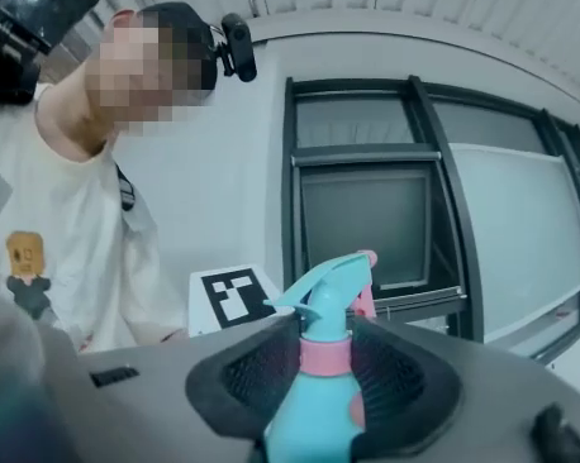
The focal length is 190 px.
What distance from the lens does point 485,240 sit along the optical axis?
78.1 cm

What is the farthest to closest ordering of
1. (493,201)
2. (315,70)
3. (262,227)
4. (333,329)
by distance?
(315,70) → (493,201) → (262,227) → (333,329)

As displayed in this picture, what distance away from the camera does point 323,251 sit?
1.110m

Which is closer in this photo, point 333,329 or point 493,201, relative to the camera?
point 333,329

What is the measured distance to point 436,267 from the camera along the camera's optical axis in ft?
3.085

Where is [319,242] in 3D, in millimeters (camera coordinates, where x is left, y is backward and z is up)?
(-174, -1113, -64)

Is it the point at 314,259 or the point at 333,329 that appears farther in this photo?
the point at 314,259

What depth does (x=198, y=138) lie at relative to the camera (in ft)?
2.652

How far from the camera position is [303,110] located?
1.290m

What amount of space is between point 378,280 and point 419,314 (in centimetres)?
35.1

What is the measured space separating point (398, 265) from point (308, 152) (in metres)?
0.854

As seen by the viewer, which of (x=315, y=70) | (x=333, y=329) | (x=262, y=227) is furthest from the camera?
(x=315, y=70)

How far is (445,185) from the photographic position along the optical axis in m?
0.818

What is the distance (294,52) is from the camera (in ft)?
3.286

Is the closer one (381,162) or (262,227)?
(262,227)

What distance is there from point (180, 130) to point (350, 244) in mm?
1096

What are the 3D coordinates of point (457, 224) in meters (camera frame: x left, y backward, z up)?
(-0.853, -0.750, 0.029)

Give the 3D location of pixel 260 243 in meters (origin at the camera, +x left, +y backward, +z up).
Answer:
(0.101, -0.655, -0.041)

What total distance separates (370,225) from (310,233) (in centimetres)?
35.8

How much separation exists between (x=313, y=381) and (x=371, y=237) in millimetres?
1070

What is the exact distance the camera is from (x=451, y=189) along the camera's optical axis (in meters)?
0.782

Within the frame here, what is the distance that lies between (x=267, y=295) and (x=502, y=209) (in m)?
1.521

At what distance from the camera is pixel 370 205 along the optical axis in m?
1.051
